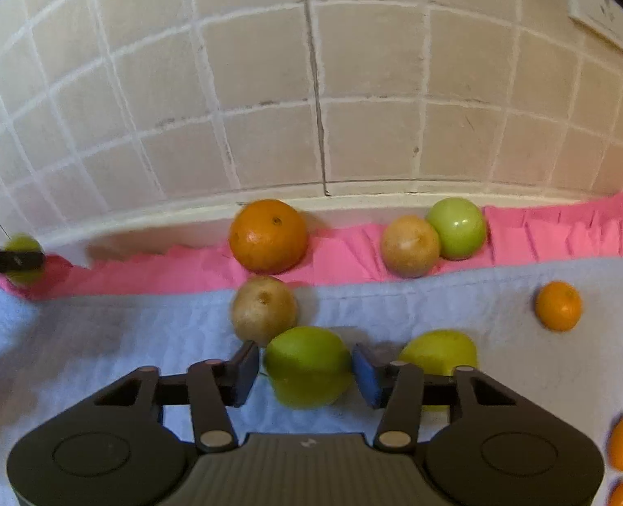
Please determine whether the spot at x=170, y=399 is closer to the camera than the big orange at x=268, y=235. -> yes
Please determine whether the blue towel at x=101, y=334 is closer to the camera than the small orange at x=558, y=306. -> no
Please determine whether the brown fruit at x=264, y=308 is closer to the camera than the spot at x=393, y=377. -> no
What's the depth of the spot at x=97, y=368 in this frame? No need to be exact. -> 18 centimeters.
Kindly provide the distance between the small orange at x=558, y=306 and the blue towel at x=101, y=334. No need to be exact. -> Roughly 36 centimeters.
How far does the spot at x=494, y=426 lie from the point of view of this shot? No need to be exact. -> Estimated at 5 centimeters.
